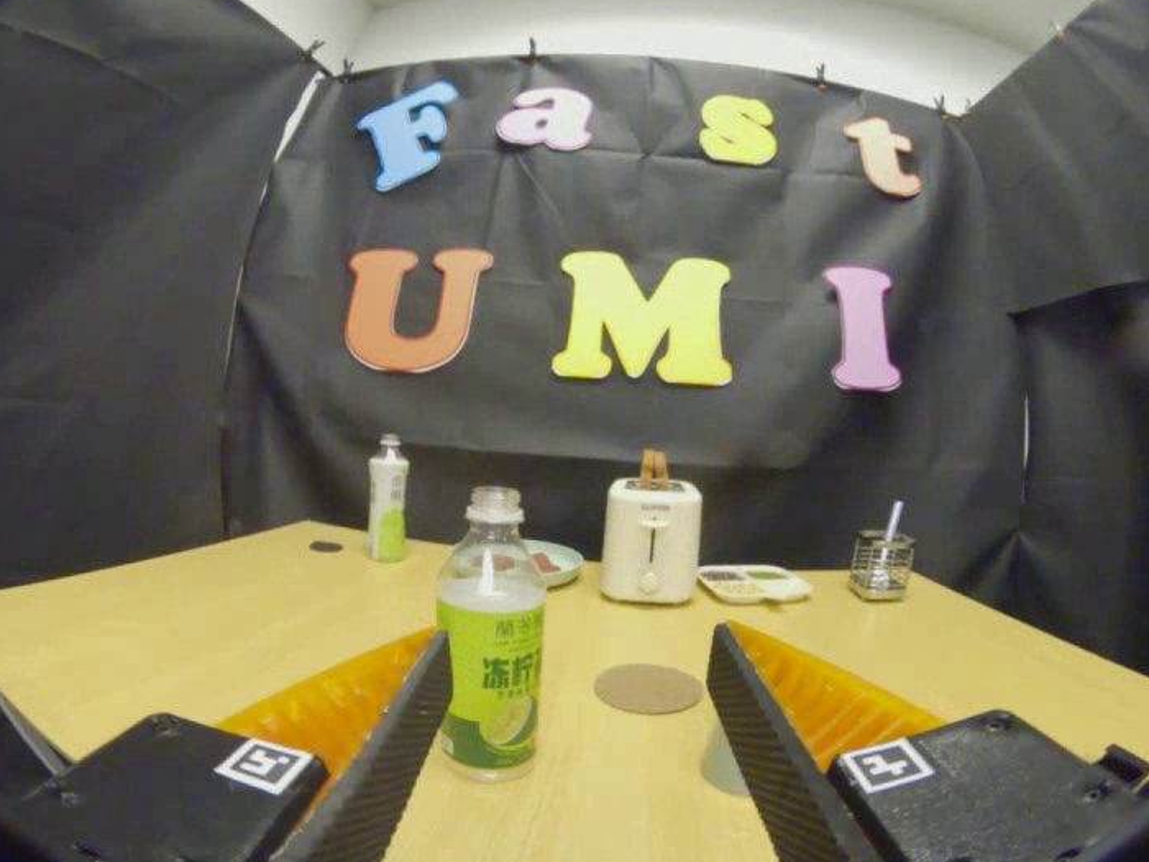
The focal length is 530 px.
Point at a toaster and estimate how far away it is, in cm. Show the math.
Location: (650, 541)
Edges: (604, 523), (699, 531)
Size in the image = √((699 - 604)² + (531 - 523)²) = 95 px
Actual size ≈ 12.3 cm
Depth = focal length × actual size / size in the image = 530 × 12.3 / 95 = 68.6 cm
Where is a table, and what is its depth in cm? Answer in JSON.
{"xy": [179, 628], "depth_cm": 35.4}
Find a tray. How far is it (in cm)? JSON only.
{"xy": [754, 583], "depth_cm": 71.8}
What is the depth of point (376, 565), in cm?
73.2
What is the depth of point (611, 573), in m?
0.672
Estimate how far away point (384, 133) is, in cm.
106.4
